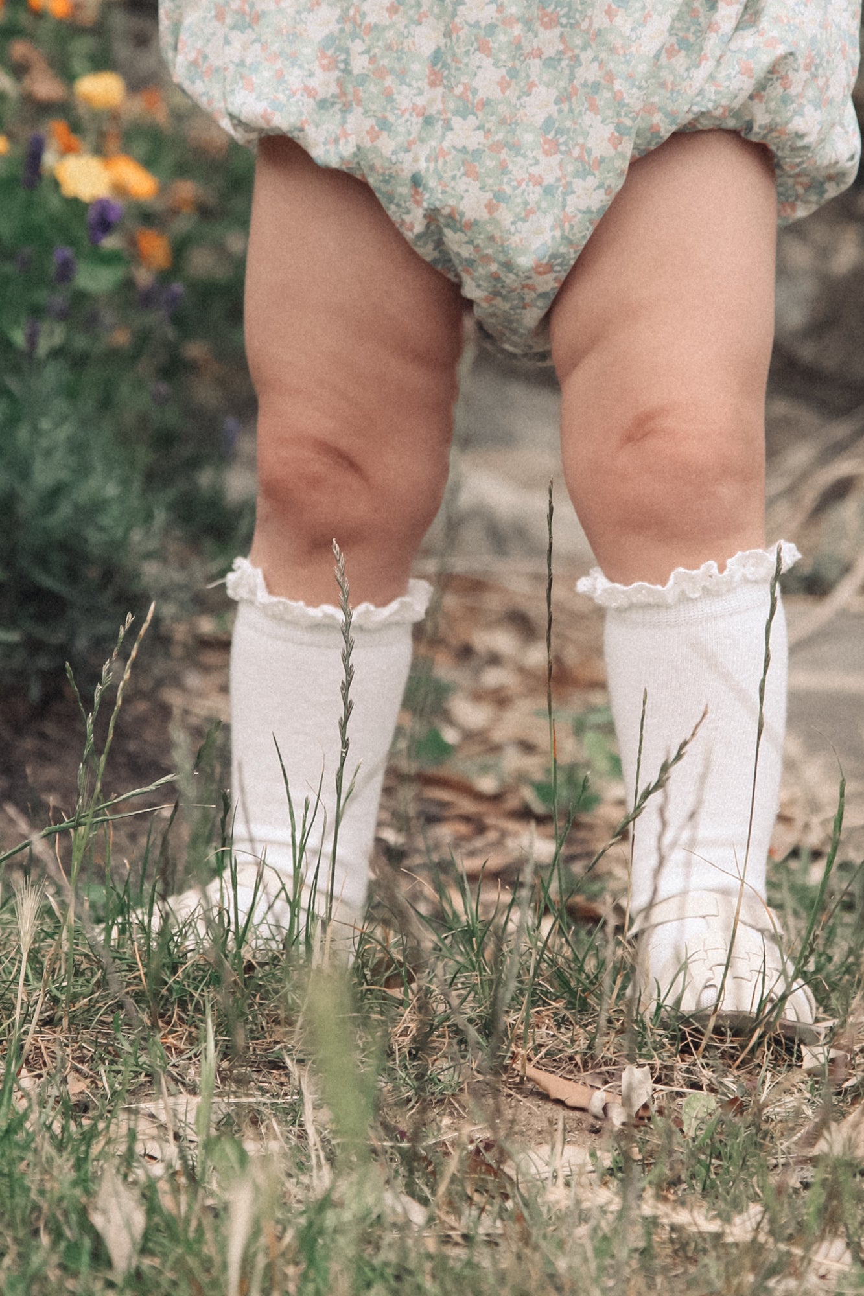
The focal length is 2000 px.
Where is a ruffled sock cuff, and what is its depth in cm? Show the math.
Position in the image: (690, 579)
Opposite edges: (579, 592), (799, 556)
Span in the image = sqrt((799 - 579)**2 + (592 - 556)**2) = 223 px
Real span ~ 7.8 cm
Distance from the camera = focal length * real span / span in the image = 2000 * 7.8 / 223 = 70.0 cm
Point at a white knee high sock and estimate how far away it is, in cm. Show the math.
Position in the image: (309, 735)
Opposite edges: (283, 929), (319, 608)
Span in the image = sqrt((319 - 283)**2 + (929 - 608)**2) = 323 px
Real span ~ 12.3 cm
Distance from the camera = focal length * real span / span in the image = 2000 * 12.3 / 323 = 76.2 cm
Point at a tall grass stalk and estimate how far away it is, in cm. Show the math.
Position in the image: (341, 727)
Opposite edges: (326, 937), (338, 544)
Span in the image = sqrt((338 - 326)**2 + (937 - 544)**2) = 393 px
Real span ~ 12.0 cm
Distance from the camera = focal length * real span / span in the image = 2000 * 12.0 / 393 = 61.1 cm
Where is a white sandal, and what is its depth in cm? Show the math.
Position in the image: (706, 956)
Opposite edges: (634, 921), (815, 1011)
Span in the image = sqrt((815 - 634)**2 + (1011 - 921)**2) = 202 px
Real span ~ 6.9 cm
Distance from the camera = focal length * real span / span in the image = 2000 * 6.9 / 202 = 68.3 cm
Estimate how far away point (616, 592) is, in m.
0.71
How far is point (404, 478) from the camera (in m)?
0.75
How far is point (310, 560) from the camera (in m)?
0.75
